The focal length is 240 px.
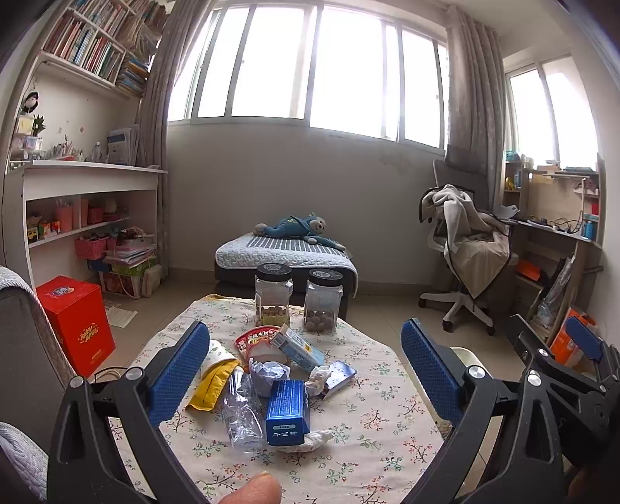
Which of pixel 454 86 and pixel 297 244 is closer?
pixel 297 244

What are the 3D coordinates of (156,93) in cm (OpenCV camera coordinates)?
(-92.0, -101.1, 100.1)

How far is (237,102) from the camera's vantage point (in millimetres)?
1298

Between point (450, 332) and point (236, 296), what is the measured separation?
1.149 meters

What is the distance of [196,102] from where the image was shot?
1.227m

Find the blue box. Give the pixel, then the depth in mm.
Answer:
(287, 411), 306 mm

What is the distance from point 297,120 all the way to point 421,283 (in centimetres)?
144.2

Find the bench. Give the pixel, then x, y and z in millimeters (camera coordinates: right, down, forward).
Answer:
(387, 430), at (143, 302, 316)

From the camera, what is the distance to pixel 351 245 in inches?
60.77

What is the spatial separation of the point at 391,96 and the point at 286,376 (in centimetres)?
178.4

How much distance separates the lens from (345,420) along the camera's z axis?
0.348 metres

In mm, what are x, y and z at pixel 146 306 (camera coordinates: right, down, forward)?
(-881, 275, 1095)

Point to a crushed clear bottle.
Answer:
[242, 411]

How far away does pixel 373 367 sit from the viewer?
49.7 centimetres

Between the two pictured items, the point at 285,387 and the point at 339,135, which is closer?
the point at 285,387

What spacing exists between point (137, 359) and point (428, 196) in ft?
5.060

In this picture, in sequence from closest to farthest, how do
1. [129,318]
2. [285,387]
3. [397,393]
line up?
1. [285,387]
2. [397,393]
3. [129,318]

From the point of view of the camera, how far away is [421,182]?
1.466 metres

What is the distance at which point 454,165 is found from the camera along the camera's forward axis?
4.399ft

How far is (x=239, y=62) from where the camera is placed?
46.73 inches
